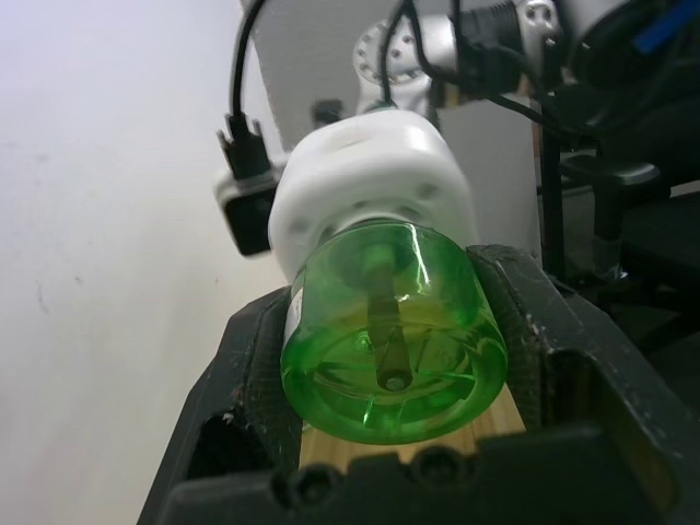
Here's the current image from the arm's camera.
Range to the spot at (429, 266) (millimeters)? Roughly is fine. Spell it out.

eighty-four millimetres

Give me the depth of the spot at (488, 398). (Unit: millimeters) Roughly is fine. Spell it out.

eighty-three millimetres

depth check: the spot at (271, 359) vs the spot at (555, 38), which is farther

the spot at (555, 38)

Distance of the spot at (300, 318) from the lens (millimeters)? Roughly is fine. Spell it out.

eighty millimetres

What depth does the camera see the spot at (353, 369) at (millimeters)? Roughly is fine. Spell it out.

eighty-two millimetres

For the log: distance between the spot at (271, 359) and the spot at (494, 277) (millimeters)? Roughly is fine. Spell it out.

forty-five millimetres

